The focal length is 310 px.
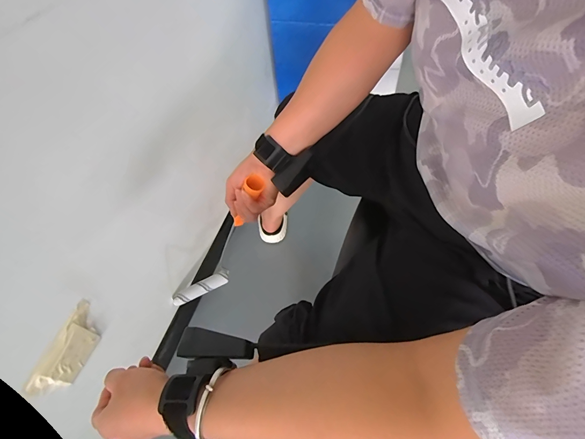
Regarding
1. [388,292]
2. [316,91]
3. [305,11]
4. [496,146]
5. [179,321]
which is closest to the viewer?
[496,146]

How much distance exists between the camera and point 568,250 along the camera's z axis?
15.2 cm

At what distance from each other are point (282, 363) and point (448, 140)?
229 millimetres

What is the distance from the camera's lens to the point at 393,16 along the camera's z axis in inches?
12.52

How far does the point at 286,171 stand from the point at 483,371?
332 mm

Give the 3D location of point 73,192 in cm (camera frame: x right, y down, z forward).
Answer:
(-36.7, -4.5, 52.7)

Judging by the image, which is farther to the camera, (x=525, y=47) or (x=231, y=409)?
(x=231, y=409)

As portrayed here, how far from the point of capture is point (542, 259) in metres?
0.160

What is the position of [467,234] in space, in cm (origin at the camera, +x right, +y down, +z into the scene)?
(12.6, 1.1, 22.6)

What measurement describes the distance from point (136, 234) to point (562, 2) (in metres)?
0.694

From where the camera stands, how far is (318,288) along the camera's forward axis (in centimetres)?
104.4

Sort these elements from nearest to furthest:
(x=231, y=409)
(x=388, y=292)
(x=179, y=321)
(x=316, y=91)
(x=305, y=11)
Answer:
(x=231, y=409) < (x=388, y=292) < (x=316, y=91) < (x=179, y=321) < (x=305, y=11)

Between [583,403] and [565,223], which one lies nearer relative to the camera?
[583,403]

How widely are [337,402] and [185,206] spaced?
2.215 ft

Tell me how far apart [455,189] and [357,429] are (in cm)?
19.0

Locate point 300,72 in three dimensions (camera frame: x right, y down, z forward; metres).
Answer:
(0.029, -0.521, 1.110)

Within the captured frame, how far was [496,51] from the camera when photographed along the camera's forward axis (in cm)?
18.9

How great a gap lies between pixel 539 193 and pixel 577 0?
9.6 centimetres

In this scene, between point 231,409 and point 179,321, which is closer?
point 231,409

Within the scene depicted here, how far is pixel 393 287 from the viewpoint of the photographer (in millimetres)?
344

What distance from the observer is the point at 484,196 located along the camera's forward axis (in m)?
0.215

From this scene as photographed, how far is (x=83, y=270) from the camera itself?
551 millimetres

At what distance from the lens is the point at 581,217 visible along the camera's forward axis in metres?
0.159
